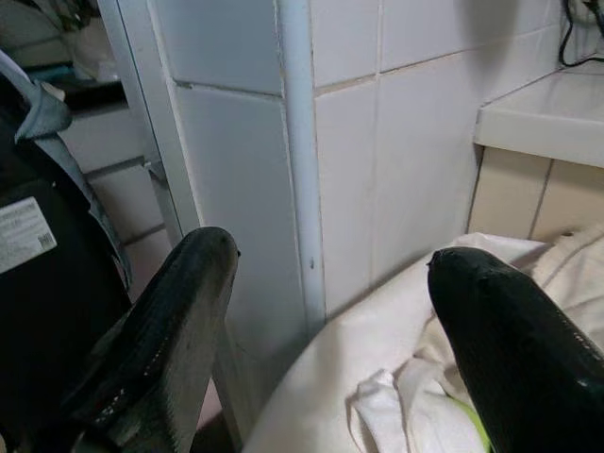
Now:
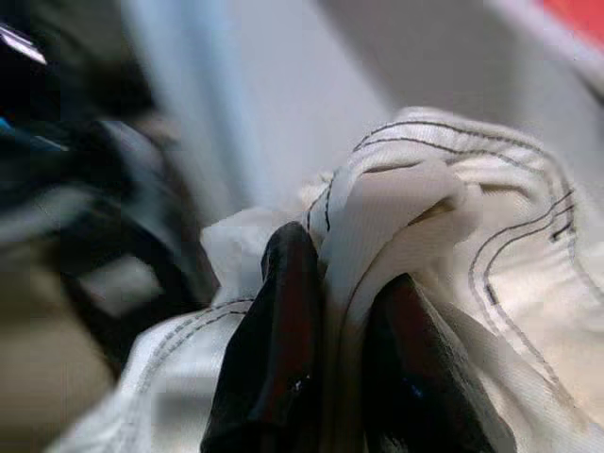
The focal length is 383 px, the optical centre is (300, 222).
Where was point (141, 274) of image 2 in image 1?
[42, 219]
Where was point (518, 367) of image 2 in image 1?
moved
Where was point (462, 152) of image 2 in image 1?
moved
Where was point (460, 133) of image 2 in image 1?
moved
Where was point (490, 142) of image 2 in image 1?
moved
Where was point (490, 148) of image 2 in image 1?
moved
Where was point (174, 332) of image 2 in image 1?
moved
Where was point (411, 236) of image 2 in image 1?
moved
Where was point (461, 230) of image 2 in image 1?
moved
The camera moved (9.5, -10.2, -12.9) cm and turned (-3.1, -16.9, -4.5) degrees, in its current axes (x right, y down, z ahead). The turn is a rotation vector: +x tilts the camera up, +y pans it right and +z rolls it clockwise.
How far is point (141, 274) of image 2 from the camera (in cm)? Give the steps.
In image 1: (42, 219)
Lens distortion: small
Corrected for the turn = (42, 219) rotated by (3.1, 16.9, 4.5) degrees = (183, 186)
Shift in y = 186 - 274 = -88 px
Pixels from centre = 186 - 222 = -36 px
Depth = (focal length · move down - pixels from centre · move ahead) / shift = (383 · (-10.2) - (-36) · (-12.9)) / (-88) = (-3906.6 - 464.4) / (-88) = -4371 / (-88) = 49.7 cm
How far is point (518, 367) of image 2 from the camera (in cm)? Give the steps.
In image 1: it moved, so can't triangulate
Estimated depth ≈ 7.6 cm
